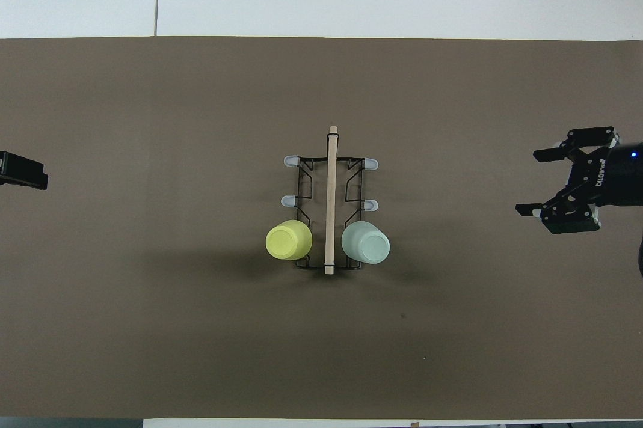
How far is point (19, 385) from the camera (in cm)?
81.3
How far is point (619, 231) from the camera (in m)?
0.848
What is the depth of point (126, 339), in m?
0.823
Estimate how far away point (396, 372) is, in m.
0.818
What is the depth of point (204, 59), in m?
0.894
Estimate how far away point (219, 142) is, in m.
0.878
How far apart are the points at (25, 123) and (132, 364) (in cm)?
56.0
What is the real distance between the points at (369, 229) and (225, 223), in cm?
31.6
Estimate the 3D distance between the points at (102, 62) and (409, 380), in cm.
92.8
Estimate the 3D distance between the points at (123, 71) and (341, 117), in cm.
48.0
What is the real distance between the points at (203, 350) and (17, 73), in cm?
72.3
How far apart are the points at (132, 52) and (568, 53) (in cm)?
94.6
